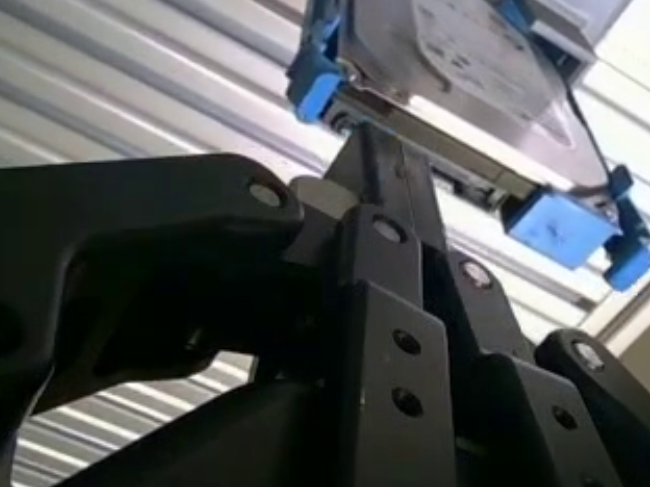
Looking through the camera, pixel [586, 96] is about 38.2 cm away.
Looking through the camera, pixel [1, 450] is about 7.5 cm away.
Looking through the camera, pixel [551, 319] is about 45.8 cm away.
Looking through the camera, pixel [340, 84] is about 20.7 cm away.
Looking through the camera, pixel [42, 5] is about 35.8 cm away.
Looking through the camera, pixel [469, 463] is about 9.3 cm away.
